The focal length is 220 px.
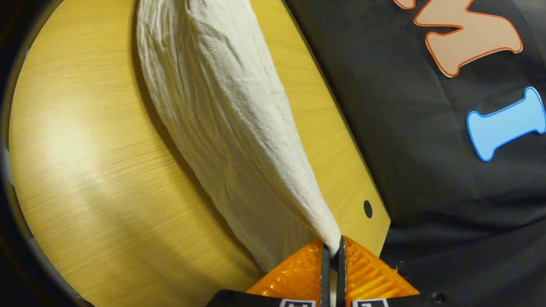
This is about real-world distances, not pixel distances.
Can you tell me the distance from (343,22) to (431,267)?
3.466 feet

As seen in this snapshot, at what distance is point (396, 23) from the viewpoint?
1.491ft

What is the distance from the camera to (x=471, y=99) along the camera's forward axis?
36.9 cm

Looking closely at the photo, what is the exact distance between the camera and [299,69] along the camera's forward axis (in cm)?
54.9

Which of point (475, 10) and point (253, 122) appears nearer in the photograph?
point (253, 122)

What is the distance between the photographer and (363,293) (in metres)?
0.070

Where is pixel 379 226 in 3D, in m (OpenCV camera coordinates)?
(0.310, 0.262, 0.577)

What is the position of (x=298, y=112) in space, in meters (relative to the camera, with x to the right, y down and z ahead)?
(0.053, -0.101, 0.463)

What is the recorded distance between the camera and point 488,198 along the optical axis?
0.418m

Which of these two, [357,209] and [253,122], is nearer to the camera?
[253,122]

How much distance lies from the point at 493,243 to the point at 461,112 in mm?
601

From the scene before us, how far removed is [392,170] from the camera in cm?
60.2

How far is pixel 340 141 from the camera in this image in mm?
579

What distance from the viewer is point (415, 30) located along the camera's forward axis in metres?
0.428

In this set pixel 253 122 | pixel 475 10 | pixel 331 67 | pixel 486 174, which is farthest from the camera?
pixel 331 67

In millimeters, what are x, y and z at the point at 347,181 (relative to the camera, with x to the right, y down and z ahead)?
(185, 82, 520)

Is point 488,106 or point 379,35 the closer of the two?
point 488,106

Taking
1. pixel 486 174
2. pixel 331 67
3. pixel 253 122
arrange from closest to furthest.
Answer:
pixel 253 122 < pixel 486 174 < pixel 331 67

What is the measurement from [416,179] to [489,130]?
0.284 meters

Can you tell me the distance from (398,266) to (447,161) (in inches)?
21.26

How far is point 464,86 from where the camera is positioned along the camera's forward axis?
14.89 inches

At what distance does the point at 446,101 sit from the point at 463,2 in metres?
0.362

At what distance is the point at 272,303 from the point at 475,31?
71.8 centimetres
